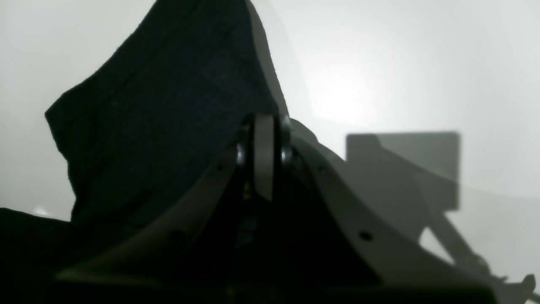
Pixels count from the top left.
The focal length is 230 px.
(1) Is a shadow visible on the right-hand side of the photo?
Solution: Yes, it is.
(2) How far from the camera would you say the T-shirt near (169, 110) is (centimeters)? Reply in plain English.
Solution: Around 15.4 cm.
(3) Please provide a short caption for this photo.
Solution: Gripper above a dark cloth
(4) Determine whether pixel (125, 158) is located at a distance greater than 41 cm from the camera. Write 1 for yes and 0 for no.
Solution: 0
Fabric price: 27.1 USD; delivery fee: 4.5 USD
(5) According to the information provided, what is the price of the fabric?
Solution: 27.1 USD
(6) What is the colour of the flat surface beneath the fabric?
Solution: White
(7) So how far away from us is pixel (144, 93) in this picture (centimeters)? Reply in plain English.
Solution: It's about 15.6 cm away.
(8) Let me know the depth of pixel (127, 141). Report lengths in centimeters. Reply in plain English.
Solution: Estimated at 16.5 cm.
